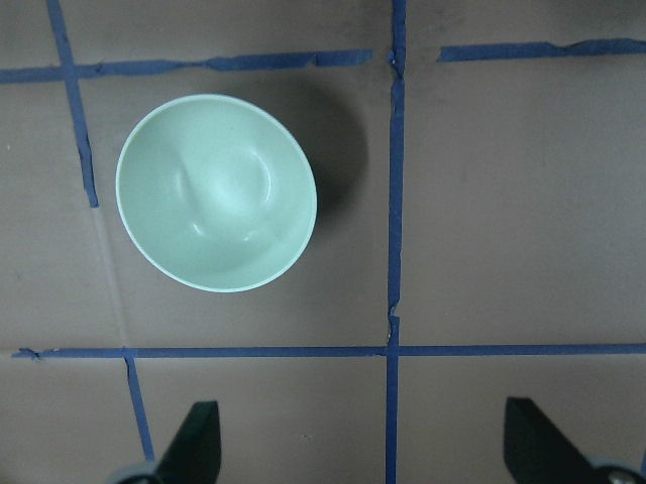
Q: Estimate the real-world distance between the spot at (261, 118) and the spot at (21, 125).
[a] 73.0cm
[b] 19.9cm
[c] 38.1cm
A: [b] 19.9cm
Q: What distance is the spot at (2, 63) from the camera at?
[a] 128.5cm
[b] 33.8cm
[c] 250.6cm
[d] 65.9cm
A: [b] 33.8cm
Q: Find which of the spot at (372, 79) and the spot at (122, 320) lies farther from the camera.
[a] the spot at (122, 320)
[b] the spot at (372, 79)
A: [a] the spot at (122, 320)
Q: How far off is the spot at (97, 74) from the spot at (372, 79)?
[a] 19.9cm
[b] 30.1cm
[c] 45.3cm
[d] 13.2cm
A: [a] 19.9cm
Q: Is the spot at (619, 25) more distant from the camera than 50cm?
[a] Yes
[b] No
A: [b] No
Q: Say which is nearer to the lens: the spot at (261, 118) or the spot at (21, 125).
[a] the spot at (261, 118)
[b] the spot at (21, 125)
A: [a] the spot at (261, 118)
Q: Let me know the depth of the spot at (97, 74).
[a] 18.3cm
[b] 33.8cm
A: [b] 33.8cm
